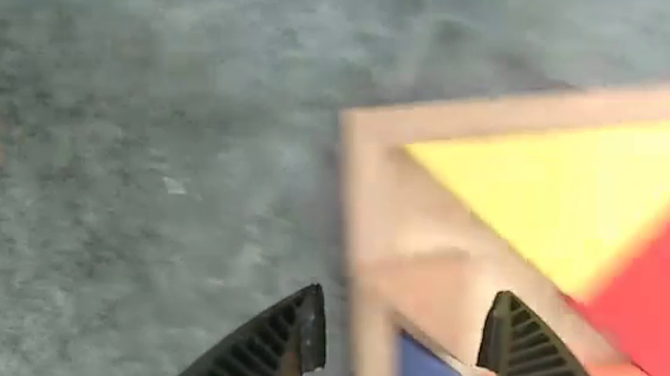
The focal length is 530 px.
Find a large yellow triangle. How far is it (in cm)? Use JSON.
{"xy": [573, 196], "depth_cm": 14.5}
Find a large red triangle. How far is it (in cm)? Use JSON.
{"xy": [657, 309], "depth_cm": 15.7}
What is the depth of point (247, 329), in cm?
10.8
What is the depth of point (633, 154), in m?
0.144
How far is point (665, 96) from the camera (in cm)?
14.1
